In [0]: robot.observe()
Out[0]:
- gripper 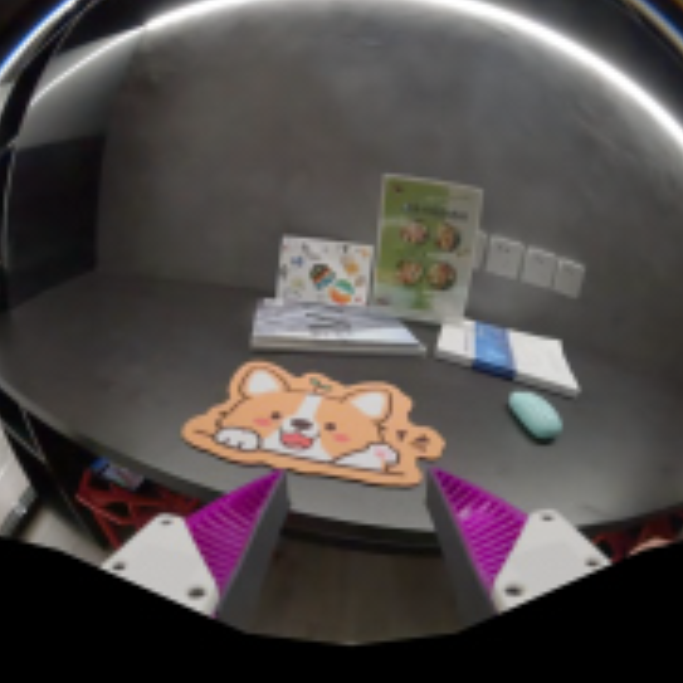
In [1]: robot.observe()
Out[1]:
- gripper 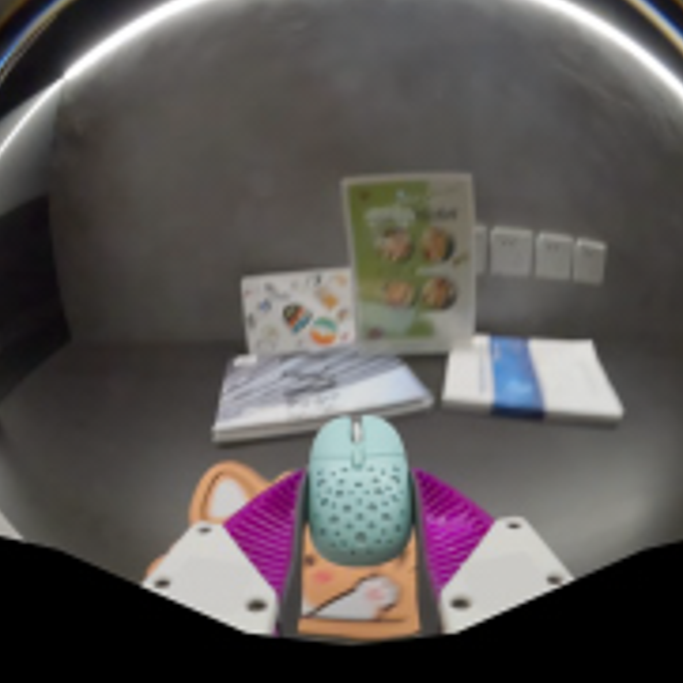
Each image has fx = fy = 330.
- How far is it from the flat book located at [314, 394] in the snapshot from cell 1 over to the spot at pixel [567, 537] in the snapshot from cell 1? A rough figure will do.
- About 0.39 meters.
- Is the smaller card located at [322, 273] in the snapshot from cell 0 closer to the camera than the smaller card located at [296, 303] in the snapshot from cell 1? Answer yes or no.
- No.
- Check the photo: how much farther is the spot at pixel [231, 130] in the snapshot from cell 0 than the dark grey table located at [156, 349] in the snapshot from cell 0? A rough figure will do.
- About 0.21 meters.
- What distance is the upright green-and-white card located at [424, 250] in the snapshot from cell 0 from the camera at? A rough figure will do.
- About 0.67 meters.
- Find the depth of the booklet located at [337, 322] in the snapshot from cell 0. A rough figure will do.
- About 0.64 meters.
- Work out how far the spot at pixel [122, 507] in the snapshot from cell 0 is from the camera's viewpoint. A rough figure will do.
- About 0.61 meters.
